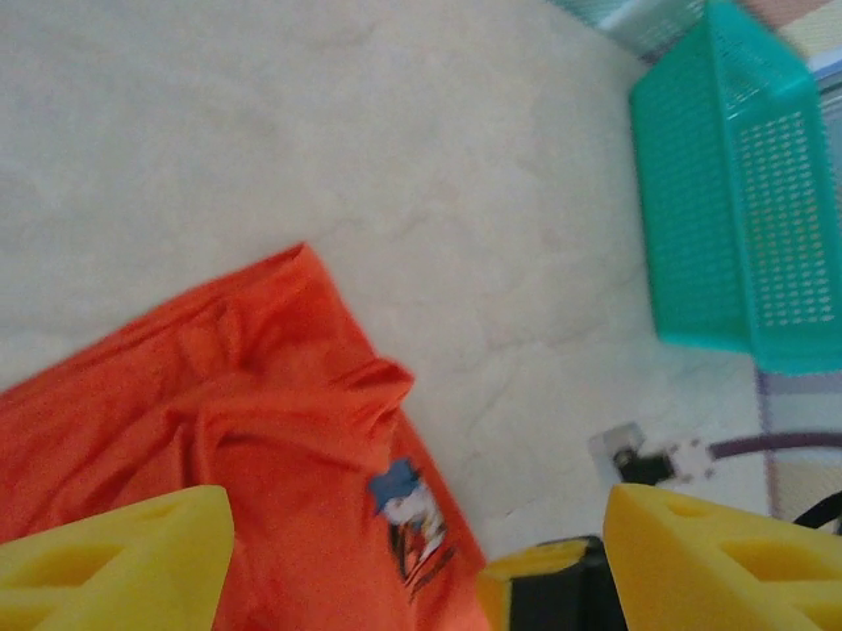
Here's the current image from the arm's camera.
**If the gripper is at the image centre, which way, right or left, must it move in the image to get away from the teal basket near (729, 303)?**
left

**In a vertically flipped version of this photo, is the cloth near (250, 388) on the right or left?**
left

